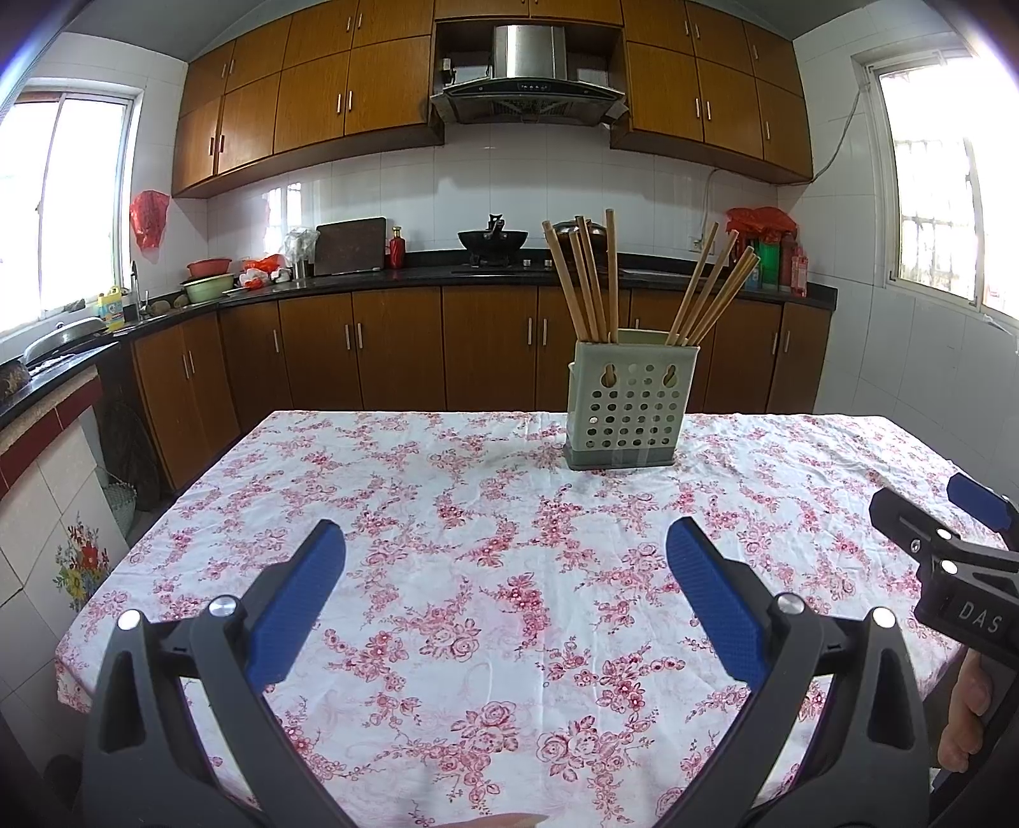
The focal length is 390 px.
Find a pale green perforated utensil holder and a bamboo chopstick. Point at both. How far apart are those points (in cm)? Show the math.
Pale green perforated utensil holder: pixel (628, 386), depth ≈ 37.2 cm
Bamboo chopstick: pixel (613, 326), depth ≈ 34.2 cm
Gap in the image plane ≈ 5.7 cm
Depth gap = 37.2 − 34.2 = 3.0 cm
Total distance = √(gap in the image plane² + depth gap²) = √(5.7² + 3.0²) = 6.4 cm
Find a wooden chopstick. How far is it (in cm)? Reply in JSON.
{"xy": [564, 269], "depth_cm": 30.8}
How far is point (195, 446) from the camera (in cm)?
130.3
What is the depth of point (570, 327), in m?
1.481
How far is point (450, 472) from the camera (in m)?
0.403
